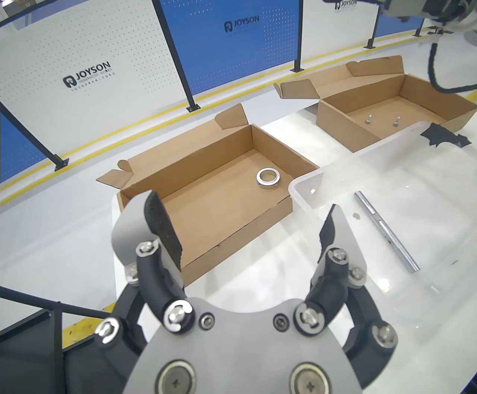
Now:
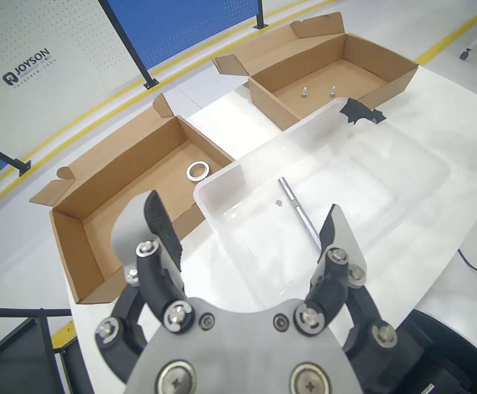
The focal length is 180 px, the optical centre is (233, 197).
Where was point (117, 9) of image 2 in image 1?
[176, 39]
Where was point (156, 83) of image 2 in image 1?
[198, 107]
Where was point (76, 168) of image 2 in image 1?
[134, 164]
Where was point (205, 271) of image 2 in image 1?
[280, 278]
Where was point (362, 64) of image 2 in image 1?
[419, 102]
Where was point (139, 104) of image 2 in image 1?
[180, 123]
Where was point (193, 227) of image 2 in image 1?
[265, 230]
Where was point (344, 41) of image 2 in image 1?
[403, 80]
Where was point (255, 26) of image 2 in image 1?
[292, 69]
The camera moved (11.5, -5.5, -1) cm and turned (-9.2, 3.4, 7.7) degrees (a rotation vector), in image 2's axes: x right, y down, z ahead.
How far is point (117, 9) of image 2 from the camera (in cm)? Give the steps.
In image 1: (176, 39)
Lens distortion: too large to triangulate
Estimated depth ≈ 113.1 cm
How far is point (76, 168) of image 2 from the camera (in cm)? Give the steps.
In image 1: (134, 164)
Lens distortion: too large to triangulate
Estimated depth ≈ 48.5 cm
